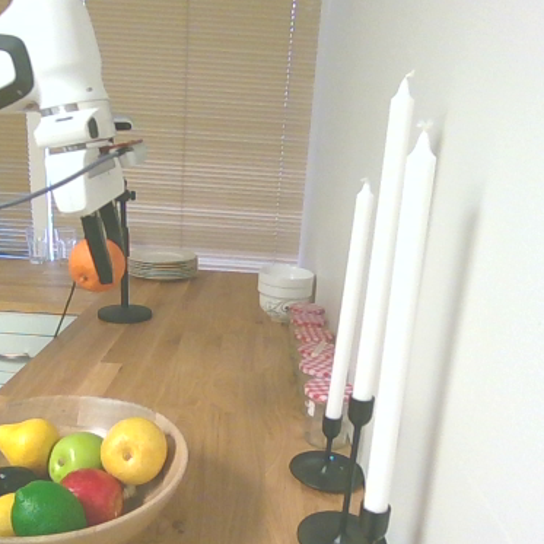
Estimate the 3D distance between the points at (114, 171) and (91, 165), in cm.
9.3
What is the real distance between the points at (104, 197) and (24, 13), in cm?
22.2
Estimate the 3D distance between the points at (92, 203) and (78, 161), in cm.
5.1
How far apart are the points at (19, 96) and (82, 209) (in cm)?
16.2
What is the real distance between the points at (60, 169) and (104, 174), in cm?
9.3
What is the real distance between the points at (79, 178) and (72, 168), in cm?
1.4
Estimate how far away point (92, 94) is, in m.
0.684
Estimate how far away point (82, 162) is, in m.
0.652
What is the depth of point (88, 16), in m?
0.669
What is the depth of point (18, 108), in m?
0.721
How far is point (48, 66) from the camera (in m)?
0.665
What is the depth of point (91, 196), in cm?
67.5
